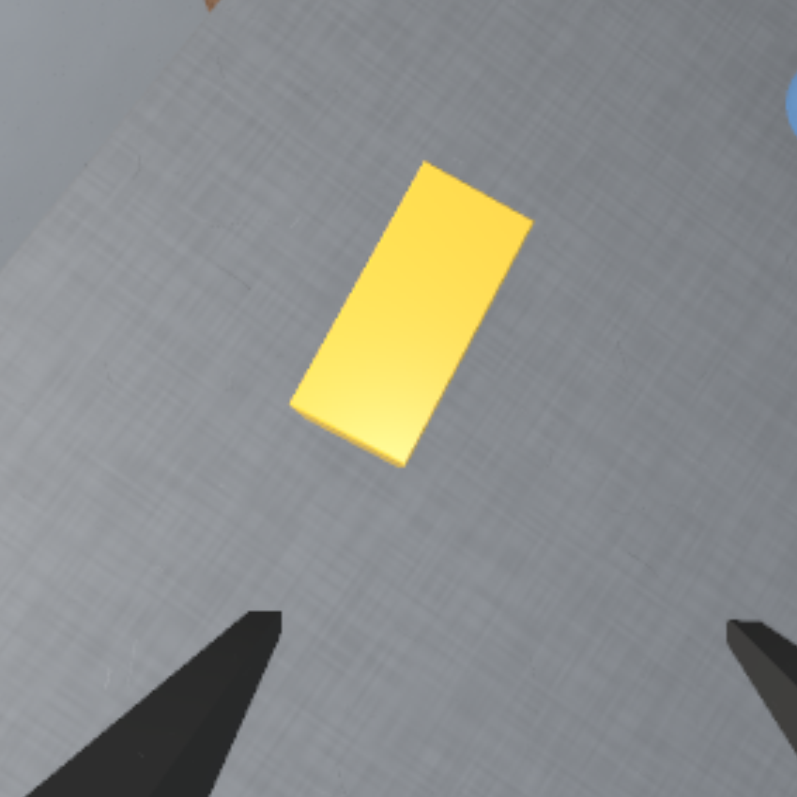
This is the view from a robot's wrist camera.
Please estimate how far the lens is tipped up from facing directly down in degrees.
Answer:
6 degrees.
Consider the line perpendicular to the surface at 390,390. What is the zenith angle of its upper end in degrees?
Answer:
0 degrees.
